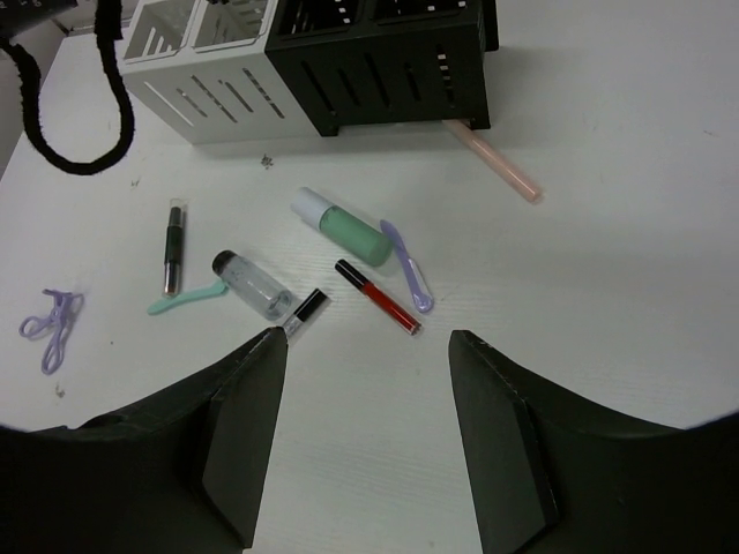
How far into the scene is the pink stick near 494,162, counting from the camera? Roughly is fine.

43 centimeters

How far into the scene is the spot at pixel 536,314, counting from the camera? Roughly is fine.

38 centimeters

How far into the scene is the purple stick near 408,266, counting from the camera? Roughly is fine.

43 centimeters

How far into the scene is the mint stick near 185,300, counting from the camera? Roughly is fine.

50 centimeters

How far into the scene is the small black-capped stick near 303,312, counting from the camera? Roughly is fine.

44 centimeters

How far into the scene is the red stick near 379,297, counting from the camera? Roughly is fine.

42 centimeters

